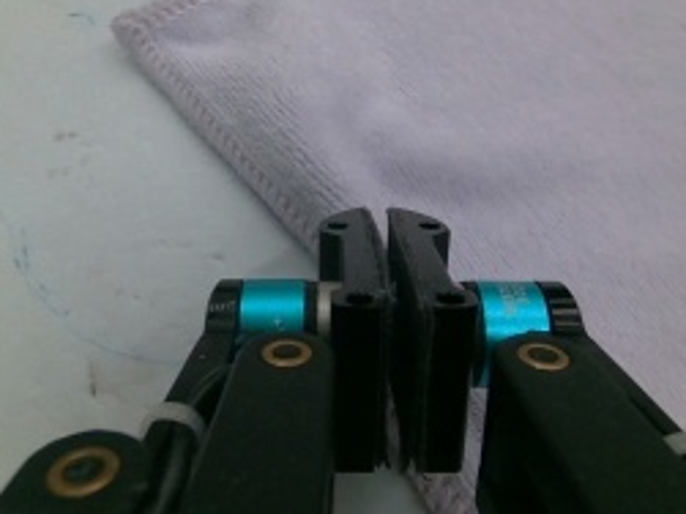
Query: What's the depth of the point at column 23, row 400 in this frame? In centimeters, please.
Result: 9.9 cm
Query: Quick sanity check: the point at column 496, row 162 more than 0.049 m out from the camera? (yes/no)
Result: yes
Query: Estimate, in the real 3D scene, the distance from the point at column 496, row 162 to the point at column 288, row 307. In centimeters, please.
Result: 5.1 cm
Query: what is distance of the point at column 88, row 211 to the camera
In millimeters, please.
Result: 114 mm
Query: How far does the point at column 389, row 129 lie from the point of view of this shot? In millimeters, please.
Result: 109 mm
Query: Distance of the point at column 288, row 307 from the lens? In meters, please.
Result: 0.080 m
